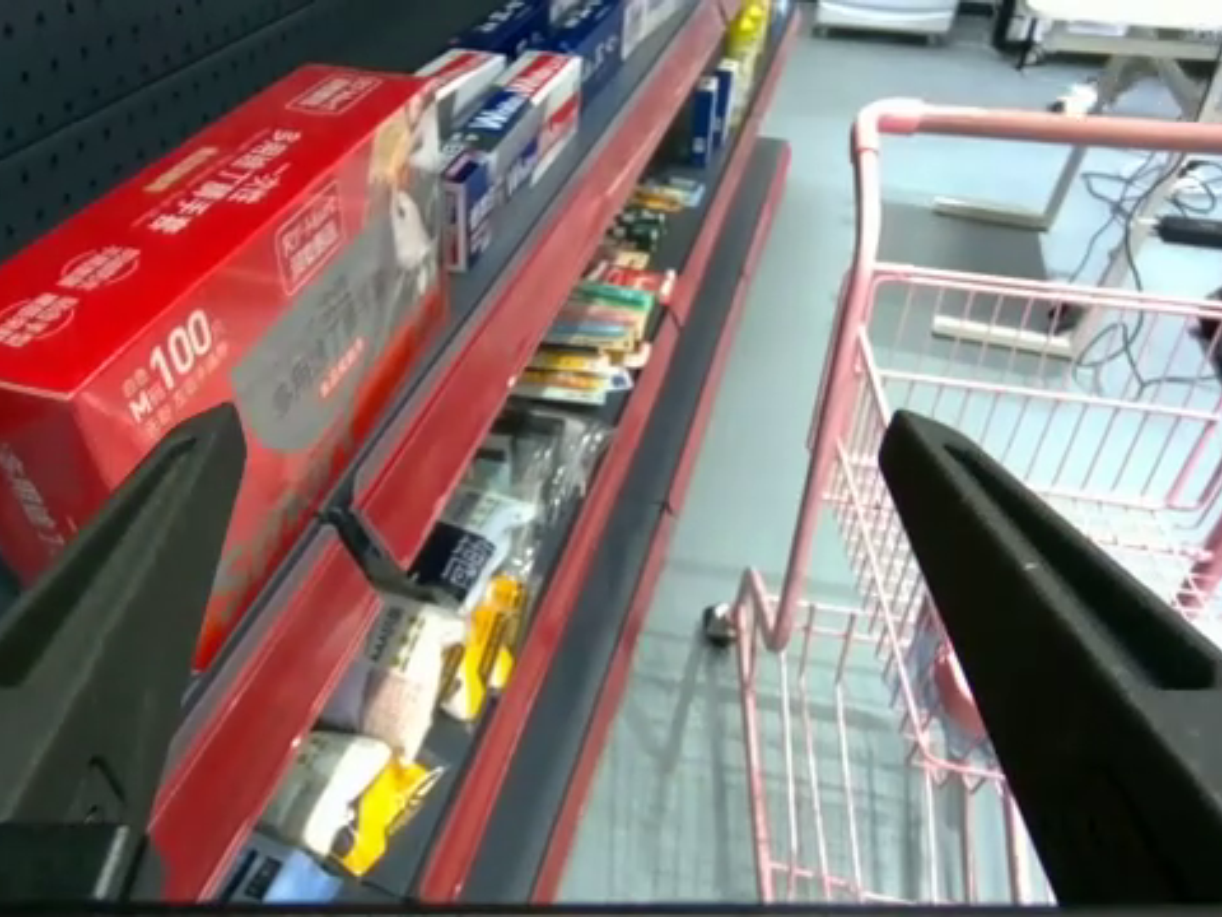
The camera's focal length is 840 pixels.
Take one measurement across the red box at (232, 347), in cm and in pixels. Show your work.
Actual size ≈ 12.4 cm
Opposite edges: (125, 185), (324, 484)
Size in the image = √((324 - 125)² + (484 - 185)²) = 359 px
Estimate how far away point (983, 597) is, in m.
0.11
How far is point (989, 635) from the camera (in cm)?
10.8
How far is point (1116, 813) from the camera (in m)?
0.08
